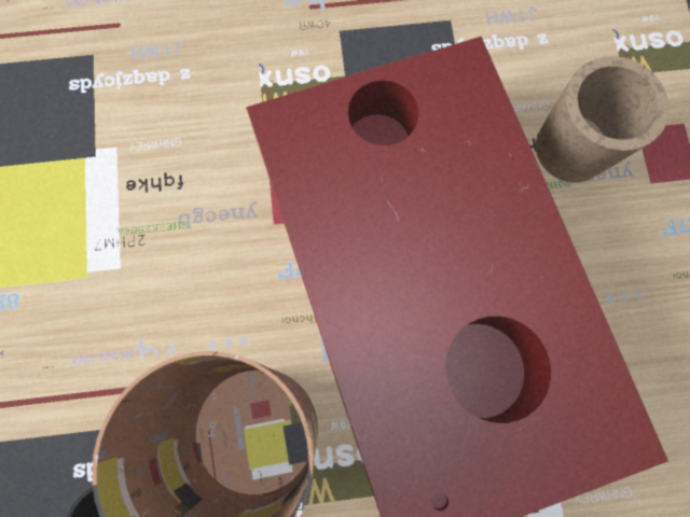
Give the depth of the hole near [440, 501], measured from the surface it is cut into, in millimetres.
5 millimeters

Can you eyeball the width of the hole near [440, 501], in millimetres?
7 millimeters

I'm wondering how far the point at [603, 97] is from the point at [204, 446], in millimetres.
253 millimeters

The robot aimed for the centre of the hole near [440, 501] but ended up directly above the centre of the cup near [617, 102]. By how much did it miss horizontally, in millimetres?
186 millimeters

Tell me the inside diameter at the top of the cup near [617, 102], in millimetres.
36 millimeters

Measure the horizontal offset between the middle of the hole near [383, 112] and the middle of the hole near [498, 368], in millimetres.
120 millimeters

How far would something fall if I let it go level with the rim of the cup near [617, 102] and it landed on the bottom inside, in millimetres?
43 millimeters

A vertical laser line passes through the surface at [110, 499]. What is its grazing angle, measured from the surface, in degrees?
1 deg

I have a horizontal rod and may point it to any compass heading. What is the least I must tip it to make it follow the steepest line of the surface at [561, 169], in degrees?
85 deg

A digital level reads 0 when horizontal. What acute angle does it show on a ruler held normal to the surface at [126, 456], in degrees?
1 deg

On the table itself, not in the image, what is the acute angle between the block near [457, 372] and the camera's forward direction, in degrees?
22 deg

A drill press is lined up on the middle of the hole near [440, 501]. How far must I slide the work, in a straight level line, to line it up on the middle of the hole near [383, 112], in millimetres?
162 millimeters

